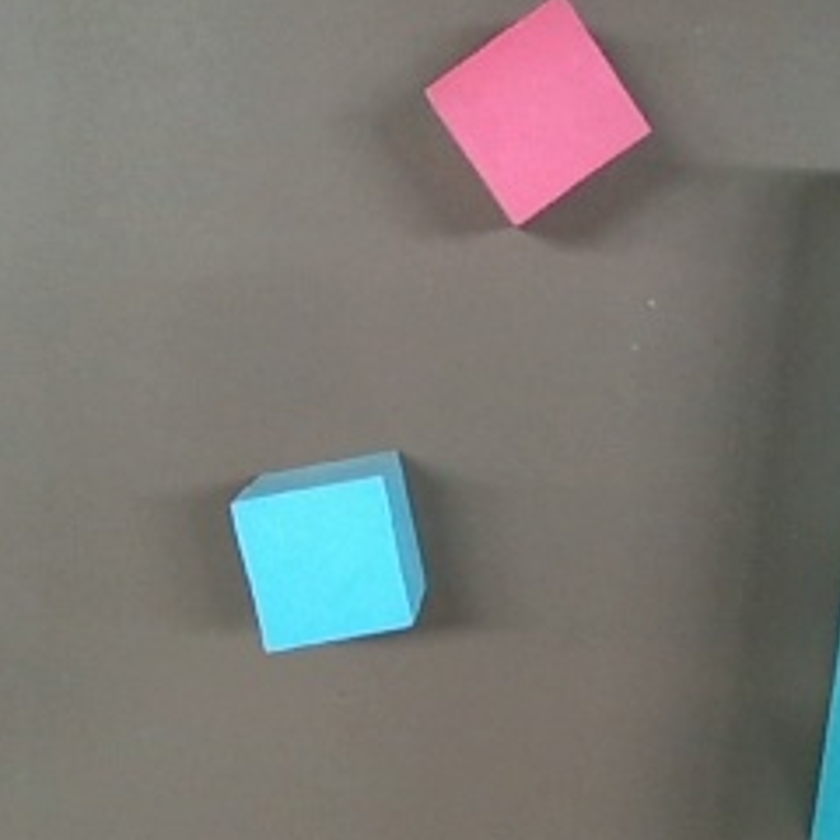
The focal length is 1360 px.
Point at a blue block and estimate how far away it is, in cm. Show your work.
Position in the image: (327, 533)
Opposite edges: (312, 468), (348, 639)
Apparent size = sqrt((348 - 312)^2 + (639 - 468)^2) = 175 px
Actual size: about 6.6 cm
Distance from the camera = focal length * actual size / apparent size = 1360 * 6.6 / 175 = 51.3 cm
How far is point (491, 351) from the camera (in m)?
0.56
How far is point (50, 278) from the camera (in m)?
0.55
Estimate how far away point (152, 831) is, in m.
0.59
